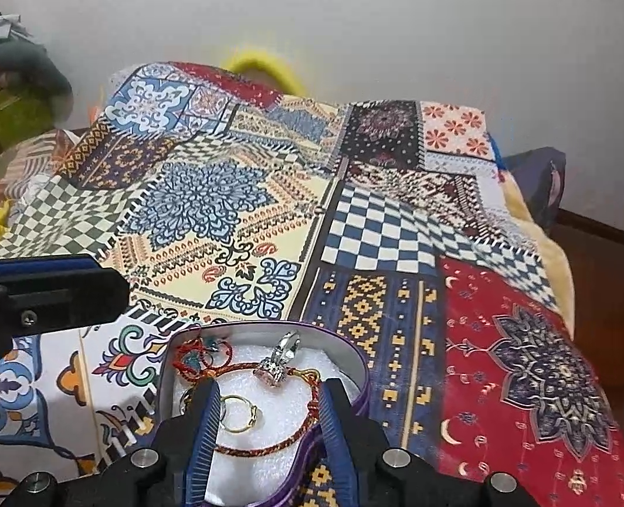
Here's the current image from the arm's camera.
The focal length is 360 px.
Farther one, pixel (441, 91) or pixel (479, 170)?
pixel (441, 91)
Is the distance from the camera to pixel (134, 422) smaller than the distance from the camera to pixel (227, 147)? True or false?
true
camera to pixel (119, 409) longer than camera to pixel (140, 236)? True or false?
false
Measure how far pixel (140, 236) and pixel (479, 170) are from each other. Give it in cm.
51.9
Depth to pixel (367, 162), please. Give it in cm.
57.8
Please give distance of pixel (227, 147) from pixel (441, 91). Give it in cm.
106.1
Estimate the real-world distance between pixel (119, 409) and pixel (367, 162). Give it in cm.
51.3
